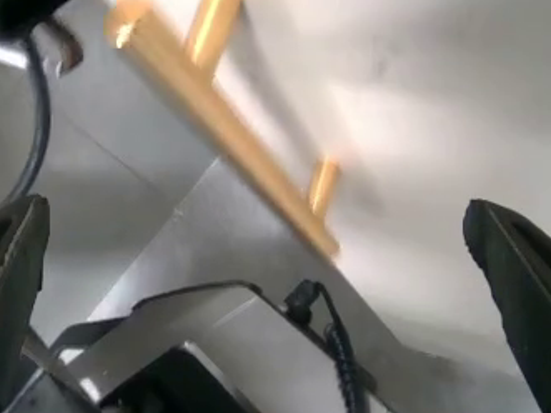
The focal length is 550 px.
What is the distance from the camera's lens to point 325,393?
2.013ft

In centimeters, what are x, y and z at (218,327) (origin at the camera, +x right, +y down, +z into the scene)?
(-6.9, 14.4, 63.7)

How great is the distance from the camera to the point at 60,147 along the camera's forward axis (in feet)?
2.448

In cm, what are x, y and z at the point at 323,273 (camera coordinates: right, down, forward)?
(7.3, 10.3, 83.7)

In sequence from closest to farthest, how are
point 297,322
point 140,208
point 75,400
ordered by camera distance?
1. point 75,400
2. point 297,322
3. point 140,208

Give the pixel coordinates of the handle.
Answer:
(223, 119)

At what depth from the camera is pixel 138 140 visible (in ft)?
2.706

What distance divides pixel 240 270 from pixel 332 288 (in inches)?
6.22

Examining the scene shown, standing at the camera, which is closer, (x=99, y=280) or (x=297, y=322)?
(x=297, y=322)

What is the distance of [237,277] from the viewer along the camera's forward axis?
88.0cm

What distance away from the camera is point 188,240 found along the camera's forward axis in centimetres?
94.5

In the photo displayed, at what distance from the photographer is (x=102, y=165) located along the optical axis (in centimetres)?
80.6

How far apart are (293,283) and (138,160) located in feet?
1.028

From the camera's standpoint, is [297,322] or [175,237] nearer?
[297,322]

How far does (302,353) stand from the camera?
24.81 inches

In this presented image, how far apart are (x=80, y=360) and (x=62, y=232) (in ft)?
0.838

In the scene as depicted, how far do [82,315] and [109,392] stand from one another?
36.6 centimetres

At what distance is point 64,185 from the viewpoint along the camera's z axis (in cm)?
78.4
